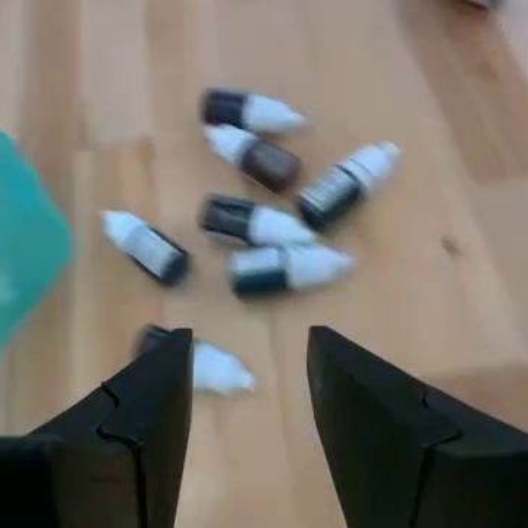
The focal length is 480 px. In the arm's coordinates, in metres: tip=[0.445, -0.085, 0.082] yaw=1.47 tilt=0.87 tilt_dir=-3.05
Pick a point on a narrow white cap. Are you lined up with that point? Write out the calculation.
Narrow white cap: pixel (231, 140)
Going straight down, the gripper lands at: (287, 419)
Gap right in the image ≈ -0.013 m
Gap up in the image ≈ 0.120 m
Image right, in the arm's axes = (cos(yaw), sin(yaw)) = (cos(1.47), sin(1.47)) = (0.101, 0.995)
Image up, in the arm's axes = (-sin(yaw), cos(yaw)) = (-0.995, 0.101)
Move = gap right × image right + gap up × image up = -0.013 × (0.101, 0.995) + 0.120 × (-0.995, 0.101) = (-0.121, -0.001) m
Target = tip + move = (0.445, -0.085) + (-0.121, -0.001) = (0.324, -0.086) m
Distance to move = √((-0.121)² + (-0.001)²) = 0.121 m
Lined up (within 0.02 m)? 0.121 ≥ 0.02, so no
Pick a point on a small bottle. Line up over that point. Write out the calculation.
Small bottle: pixel (351, 181)
Going straight down, the gripper lands at: (287, 419)
Gap right in the image ≈ 0.036 m
Gap up in the image ≈ 0.088 m
Image right, in the arm's axes = (cos(yaw), sin(yaw)) = (cos(1.47), sin(1.47)) = (0.101, 0.995)
Image up, in the arm's axes = (-sin(yaw), cos(yaw)) = (-0.995, 0.101)
Move = gap right × image right + gap up × image up = 0.036 × (0.101, 0.995) + 0.088 × (-0.995, 0.101) = (-0.084, 0.045) m
Target = tip + move = (0.445, -0.085) + (-0.084, 0.045) = (0.361, -0.040) m
Distance to move = √((-0.084)² + 0.045²) = 0.095 m
Lined up before moving (within 0.02 m)? 0.095 ≥ 0.02, so no
